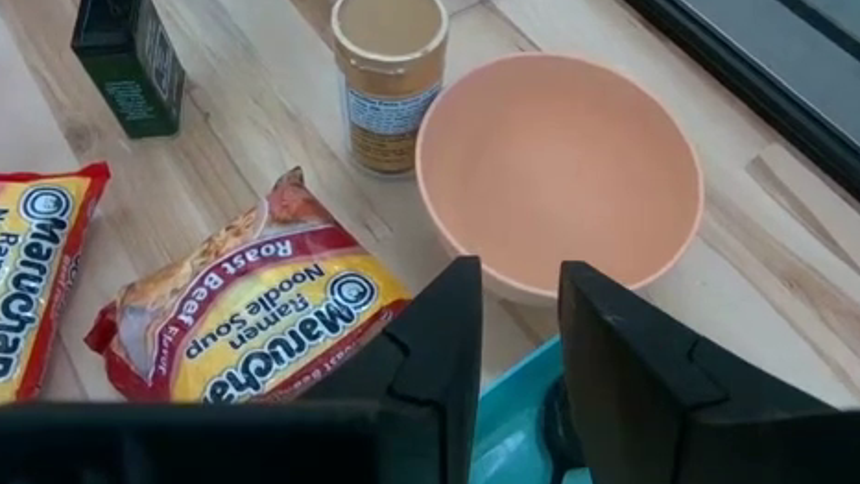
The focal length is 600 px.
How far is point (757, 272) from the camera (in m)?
0.372
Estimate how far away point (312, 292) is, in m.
0.281
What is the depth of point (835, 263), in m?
0.381
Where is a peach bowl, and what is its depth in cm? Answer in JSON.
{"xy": [558, 172], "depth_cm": 37.2}
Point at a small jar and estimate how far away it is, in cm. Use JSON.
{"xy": [390, 72], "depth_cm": 28.9}
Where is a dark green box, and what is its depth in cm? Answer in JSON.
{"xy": [130, 52], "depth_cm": 31.5}
